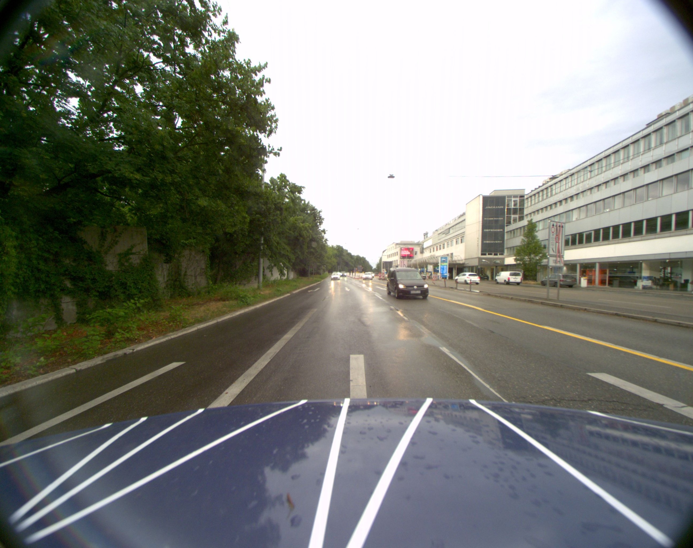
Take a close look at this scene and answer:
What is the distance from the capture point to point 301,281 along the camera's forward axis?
31606mm

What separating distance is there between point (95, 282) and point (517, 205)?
70210 millimetres

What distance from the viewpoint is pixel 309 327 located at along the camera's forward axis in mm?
7725

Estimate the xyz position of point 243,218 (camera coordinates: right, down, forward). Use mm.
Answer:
(-4975, -2784, 11604)

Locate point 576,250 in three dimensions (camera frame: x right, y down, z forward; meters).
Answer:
(31.36, -3.64, 33.38)

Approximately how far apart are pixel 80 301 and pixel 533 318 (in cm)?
1459

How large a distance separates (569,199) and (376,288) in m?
40.1

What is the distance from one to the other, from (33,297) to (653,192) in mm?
47236

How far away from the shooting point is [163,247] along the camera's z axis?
1087 cm

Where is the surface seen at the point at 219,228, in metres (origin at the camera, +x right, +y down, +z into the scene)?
(-4.69, -1.76, 8.88)

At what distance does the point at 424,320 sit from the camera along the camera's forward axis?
814 centimetres

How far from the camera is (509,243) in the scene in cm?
5177

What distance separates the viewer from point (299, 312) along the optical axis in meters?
10.8

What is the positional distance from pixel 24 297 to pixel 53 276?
0.82 metres

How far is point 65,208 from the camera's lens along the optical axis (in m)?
6.60

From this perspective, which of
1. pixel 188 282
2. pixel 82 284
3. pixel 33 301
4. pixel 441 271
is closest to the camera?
pixel 33 301

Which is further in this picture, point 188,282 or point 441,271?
point 441,271

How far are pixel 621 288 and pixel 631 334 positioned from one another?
102ft

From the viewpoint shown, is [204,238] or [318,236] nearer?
[204,238]

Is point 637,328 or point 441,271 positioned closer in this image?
point 637,328

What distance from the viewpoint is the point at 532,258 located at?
1494 inches

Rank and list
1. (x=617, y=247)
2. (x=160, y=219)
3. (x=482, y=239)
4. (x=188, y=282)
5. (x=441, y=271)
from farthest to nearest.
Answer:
(x=441, y=271)
(x=482, y=239)
(x=617, y=247)
(x=188, y=282)
(x=160, y=219)

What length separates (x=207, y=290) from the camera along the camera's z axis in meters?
13.6
